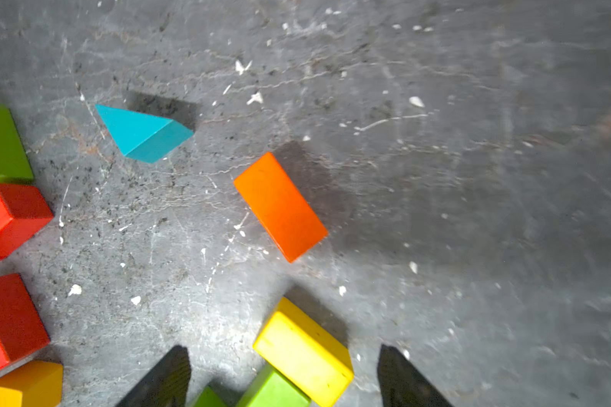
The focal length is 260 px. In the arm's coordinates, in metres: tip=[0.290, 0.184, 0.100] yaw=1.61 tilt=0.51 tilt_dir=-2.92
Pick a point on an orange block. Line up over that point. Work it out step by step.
Orange block: pixel (276, 202)
Spot straight below the gripper: (303, 290)
Gap right in the image: about -0.015 m
Gap up in the image: about 0.058 m
Image right, in the arm's axes = (cos(yaw), sin(yaw)) = (cos(1.61), sin(1.61)) = (-0.039, 0.999)
Image up, in the arm's axes = (-sin(yaw), cos(yaw)) = (-0.999, -0.039)
Move = gap right * image right + gap up * image up = -0.015 * (-0.039, 0.999) + 0.058 * (-0.999, -0.039) = (-0.057, -0.017) m
New position = tip + move = (0.290, 0.184) + (-0.057, -0.017) = (0.233, 0.167) m
Distance to move = sqrt((-0.057)^2 + (-0.017)^2) = 0.059 m
Lined up before the move (within 0.02 m)? 0.059 >= 0.02, so no
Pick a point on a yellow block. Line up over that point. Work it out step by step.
Yellow block: pixel (294, 343)
Spot straight below the gripper: (303, 290)
Gap right in the image: about -0.003 m
Gap up in the image: about -0.023 m
Image right, in the arm's axes = (cos(yaw), sin(yaw)) = (cos(1.61), sin(1.61)) = (-0.039, 0.999)
Image up, in the arm's axes = (-sin(yaw), cos(yaw)) = (-0.999, -0.039)
Move = gap right * image right + gap up * image up = -0.003 * (-0.039, 0.999) + (-0.023) * (-0.999, -0.039) = (0.023, -0.002) m
New position = tip + move = (0.290, 0.184) + (0.023, -0.002) = (0.313, 0.182) m
Distance to move = sqrt(0.023^2 + (-0.002)^2) = 0.023 m
Lined up before the move (within 0.02 m)? 0.023 >= 0.02, so no
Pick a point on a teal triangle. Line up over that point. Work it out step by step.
Teal triangle: pixel (130, 126)
Spot straight below the gripper: (303, 290)
Gap right in the image: about -0.109 m
Gap up in the image: about 0.102 m
Image right, in the arm's axes = (cos(yaw), sin(yaw)) = (cos(1.61), sin(1.61)) = (-0.039, 0.999)
Image up, in the arm's axes = (-sin(yaw), cos(yaw)) = (-0.999, -0.039)
Move = gap right * image right + gap up * image up = -0.109 * (-0.039, 0.999) + 0.102 * (-0.999, -0.039) = (-0.098, -0.113) m
New position = tip + move = (0.290, 0.184) + (-0.098, -0.113) = (0.192, 0.071) m
Distance to move = sqrt((-0.098)^2 + (-0.113)^2) = 0.150 m
Lined up before the move (within 0.02 m)? 0.150 >= 0.02, so no
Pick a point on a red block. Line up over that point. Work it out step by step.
Red block: pixel (7, 213)
Spot straight below the gripper: (303, 290)
Gap right in the image: about -0.199 m
Gap up in the image: about 0.049 m
Image right, in the arm's axes = (cos(yaw), sin(yaw)) = (cos(1.61), sin(1.61)) = (-0.039, 0.999)
Image up, in the arm's axes = (-sin(yaw), cos(yaw)) = (-0.999, -0.039)
Move = gap right * image right + gap up * image up = -0.199 * (-0.039, 0.999) + 0.049 * (-0.999, -0.039) = (-0.041, -0.201) m
New position = tip + move = (0.290, 0.184) + (-0.041, -0.201) = (0.249, -0.017) m
Distance to move = sqrt((-0.041)^2 + (-0.201)^2) = 0.205 m
Lined up before the move (within 0.02 m)? 0.205 >= 0.02, so no
